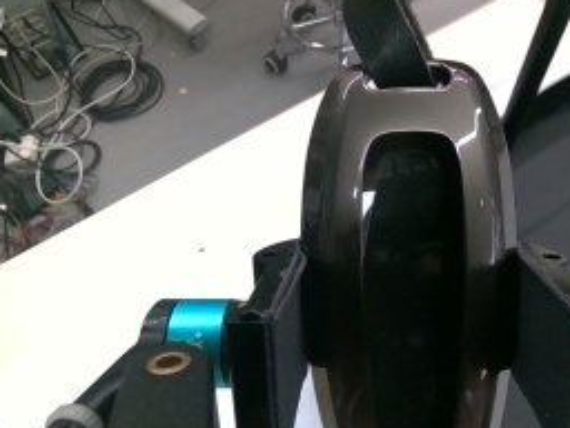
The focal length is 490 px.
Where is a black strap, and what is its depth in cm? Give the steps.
Position in the image: (386, 36)
Edge pixels: (357, 53), (417, 25)
Size in the image = √((417 - 357)² + (53 - 25)²) = 66 px
Real size ≈ 1.1 cm
Distance = focal length × real size / size in the image = 490 × 1.1 / 66 = 8.2 cm
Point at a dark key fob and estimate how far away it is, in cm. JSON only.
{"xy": [408, 208], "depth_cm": 8.0}
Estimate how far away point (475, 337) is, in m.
0.082
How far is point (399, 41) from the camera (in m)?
0.080
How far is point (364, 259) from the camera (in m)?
0.080
